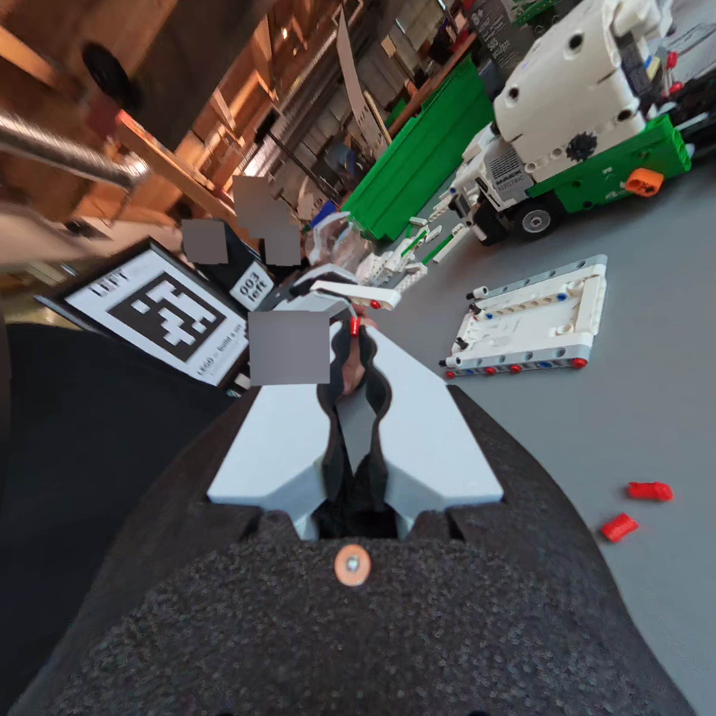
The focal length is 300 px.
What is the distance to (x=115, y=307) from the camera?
0.525 metres

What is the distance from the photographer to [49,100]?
282.2 centimetres

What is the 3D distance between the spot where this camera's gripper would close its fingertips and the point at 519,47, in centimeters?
53.5

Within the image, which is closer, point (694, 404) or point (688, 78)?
point (694, 404)

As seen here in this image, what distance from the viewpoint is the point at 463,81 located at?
18.74 inches

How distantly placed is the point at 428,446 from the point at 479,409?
22 millimetres

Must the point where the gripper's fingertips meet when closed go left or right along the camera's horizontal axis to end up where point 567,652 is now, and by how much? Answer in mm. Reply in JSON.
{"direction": "right", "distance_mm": 29}

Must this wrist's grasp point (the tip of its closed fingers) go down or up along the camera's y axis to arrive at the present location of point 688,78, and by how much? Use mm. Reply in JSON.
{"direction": "up", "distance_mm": 173}

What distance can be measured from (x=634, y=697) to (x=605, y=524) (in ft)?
0.289

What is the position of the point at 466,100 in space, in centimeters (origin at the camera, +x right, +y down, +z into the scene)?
(17.6, -41.8, 48.9)

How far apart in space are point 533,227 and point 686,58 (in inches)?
6.19

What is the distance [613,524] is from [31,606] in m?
0.271

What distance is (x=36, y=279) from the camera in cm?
270.6

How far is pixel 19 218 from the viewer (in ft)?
9.216

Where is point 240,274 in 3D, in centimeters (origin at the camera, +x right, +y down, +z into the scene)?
(-10.9, -7.8, 27.9)

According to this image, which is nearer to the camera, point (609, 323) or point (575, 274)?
point (609, 323)

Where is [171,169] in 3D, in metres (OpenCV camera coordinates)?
(-2.032, -2.049, 3.271)

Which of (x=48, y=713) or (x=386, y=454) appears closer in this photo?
(x=48, y=713)

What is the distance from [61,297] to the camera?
0.481 meters

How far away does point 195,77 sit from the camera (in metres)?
3.188

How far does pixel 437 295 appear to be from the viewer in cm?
30.9

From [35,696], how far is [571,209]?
0.283 meters

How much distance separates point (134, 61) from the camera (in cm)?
289.7

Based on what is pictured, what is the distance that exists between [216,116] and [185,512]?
662.9 cm

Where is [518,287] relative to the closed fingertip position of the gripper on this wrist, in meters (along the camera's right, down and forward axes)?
(0.111, -0.033, 0.054)

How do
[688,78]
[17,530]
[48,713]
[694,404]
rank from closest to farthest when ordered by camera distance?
1. [48,713]
2. [694,404]
3. [17,530]
4. [688,78]

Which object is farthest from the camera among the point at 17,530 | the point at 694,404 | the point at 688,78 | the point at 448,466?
the point at 688,78
